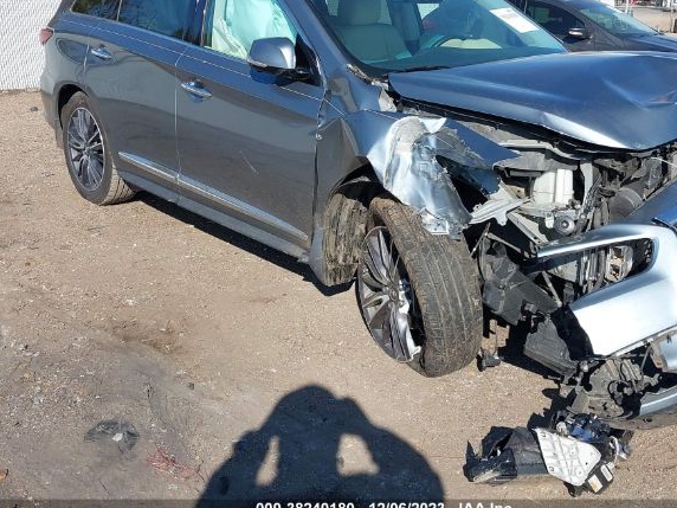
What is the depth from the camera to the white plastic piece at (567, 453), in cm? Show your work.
Edge pixels: (533, 430), (601, 455)
Physical size across the line of sight ~ 27.4 cm
Size in pixels = sqrt((601 - 533)**2 + (455 - 430)**2) = 72 px
Focal length ~ 830 px
Distance from the camera = focal length * physical size / size in pixels = 830 * 27.4 / 72 = 315.9 cm
